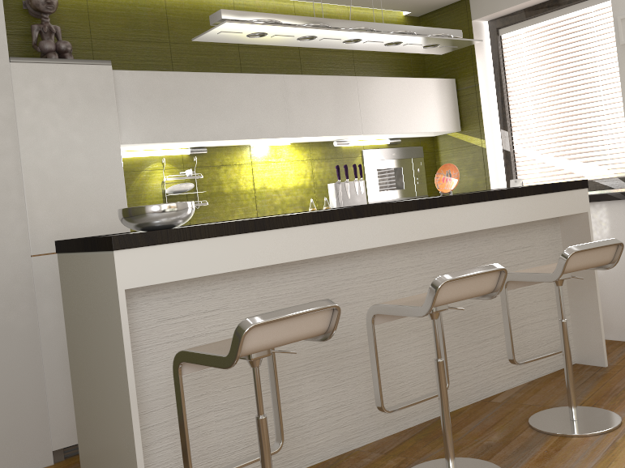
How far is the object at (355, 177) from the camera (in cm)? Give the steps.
Endpoints: (354, 163), (357, 195)
Physical span: about 24.1 cm
Span in pixels = sqrt((357 - 354)^2 + (195 - 163)^2) = 32 px
Focal length: about 720 px
Depth = focal length * physical span / span in pixels = 720 * 24.1 / 32 = 542.2 cm
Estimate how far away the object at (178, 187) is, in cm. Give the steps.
Endpoints: (165, 191), (194, 186)
Physical span: about 18.9 cm
Span in pixels = sqrt((194 - 165)^2 + (191 - 186)^2) = 29 px
Depth = focal length * physical span / span in pixels = 720 * 18.9 / 29 = 469.2 cm
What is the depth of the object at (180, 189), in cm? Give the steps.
Endpoints: (165, 191), (194, 186)
Physical span: about 19.0 cm
Span in pixels = sqrt((194 - 165)^2 + (191 - 186)^2) = 29 px
Depth = focal length * physical span / span in pixels = 720 * 19.0 / 29 = 471.7 cm
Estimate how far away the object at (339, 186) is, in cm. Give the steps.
Endpoints: (337, 164), (340, 207)
Physical span: about 31.3 cm
Span in pixels = sqrt((340 - 337)^2 + (207 - 164)^2) = 43 px
Depth = focal length * physical span / span in pixels = 720 * 31.3 / 43 = 524.1 cm
